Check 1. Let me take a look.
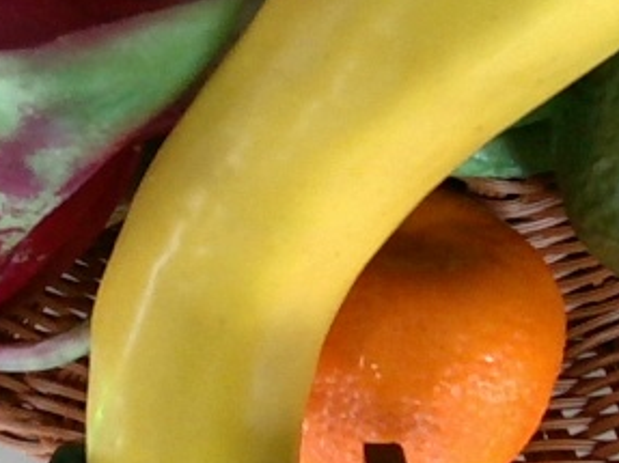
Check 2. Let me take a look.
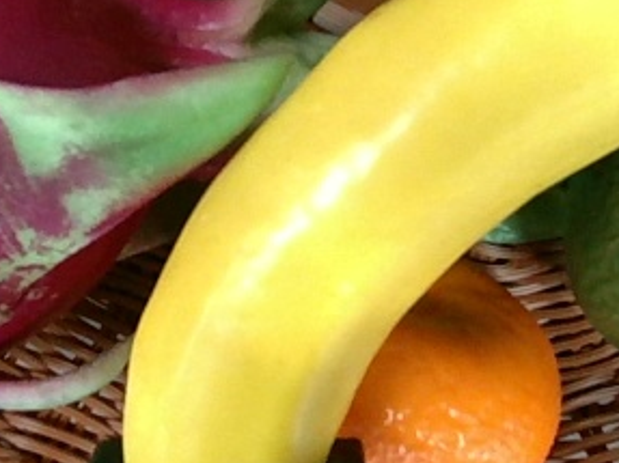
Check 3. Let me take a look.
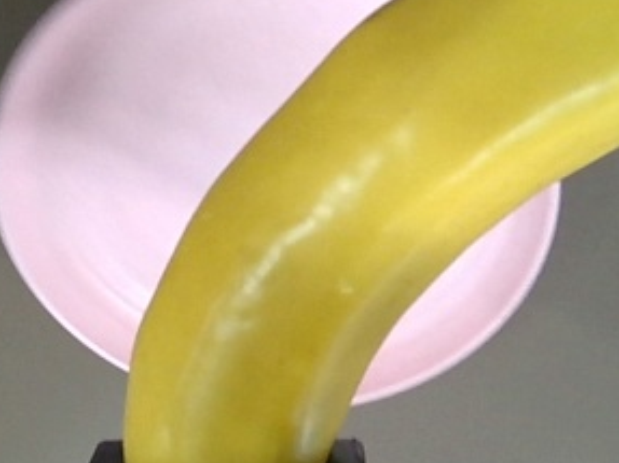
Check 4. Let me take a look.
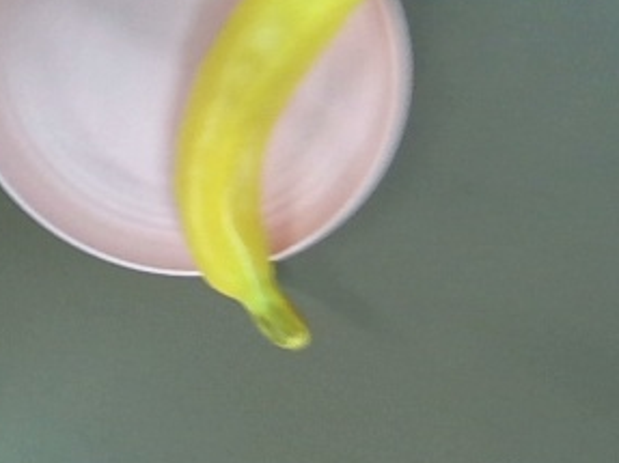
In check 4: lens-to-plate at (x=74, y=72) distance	370 mm
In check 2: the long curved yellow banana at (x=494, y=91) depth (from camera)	114 mm
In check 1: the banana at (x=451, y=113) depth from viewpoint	117 mm
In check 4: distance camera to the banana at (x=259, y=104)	339 mm
